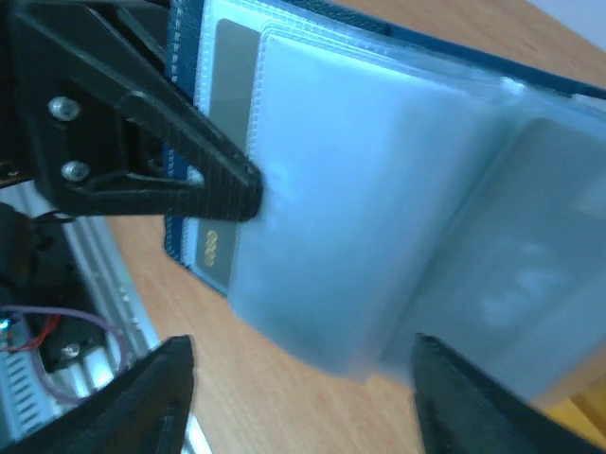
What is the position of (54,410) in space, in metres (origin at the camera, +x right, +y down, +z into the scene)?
(-0.259, 0.196, 0.388)

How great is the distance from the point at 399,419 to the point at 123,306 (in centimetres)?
32.5

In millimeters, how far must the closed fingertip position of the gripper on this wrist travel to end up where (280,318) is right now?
24

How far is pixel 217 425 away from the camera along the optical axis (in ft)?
1.221

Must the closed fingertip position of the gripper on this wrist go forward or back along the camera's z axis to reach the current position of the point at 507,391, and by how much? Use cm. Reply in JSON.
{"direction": "back", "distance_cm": 3.0}

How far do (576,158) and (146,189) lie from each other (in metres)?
0.113

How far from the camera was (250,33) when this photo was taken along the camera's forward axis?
0.087 meters

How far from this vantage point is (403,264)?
9.3 cm

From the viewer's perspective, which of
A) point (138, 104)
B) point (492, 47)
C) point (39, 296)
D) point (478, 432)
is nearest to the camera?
point (478, 432)

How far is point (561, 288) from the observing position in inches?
3.72

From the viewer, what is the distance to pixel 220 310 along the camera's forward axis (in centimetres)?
42.0

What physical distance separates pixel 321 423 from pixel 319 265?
1.054ft

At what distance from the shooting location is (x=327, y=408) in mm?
369

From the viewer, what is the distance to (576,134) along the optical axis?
0.077 meters

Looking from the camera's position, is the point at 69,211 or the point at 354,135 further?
the point at 69,211

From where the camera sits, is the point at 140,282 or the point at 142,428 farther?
the point at 140,282

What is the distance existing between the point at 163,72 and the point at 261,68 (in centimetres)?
4.6

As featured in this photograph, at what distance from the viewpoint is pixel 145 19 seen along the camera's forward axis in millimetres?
119

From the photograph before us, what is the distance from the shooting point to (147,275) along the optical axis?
17.55 inches

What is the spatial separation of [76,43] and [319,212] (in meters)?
0.078

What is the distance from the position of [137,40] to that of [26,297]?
0.378m

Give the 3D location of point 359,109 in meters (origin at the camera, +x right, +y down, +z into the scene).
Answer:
(0.013, -0.025, 0.080)

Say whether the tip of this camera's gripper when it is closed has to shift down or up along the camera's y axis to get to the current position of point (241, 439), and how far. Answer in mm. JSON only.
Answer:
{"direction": "down", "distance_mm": 179}

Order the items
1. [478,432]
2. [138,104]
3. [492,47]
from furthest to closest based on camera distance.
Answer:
[492,47] > [138,104] > [478,432]

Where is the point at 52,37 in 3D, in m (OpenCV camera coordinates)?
(-0.064, -0.049, 0.096)

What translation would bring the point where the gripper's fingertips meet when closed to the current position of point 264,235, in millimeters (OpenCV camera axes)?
(-11, -30, 13)
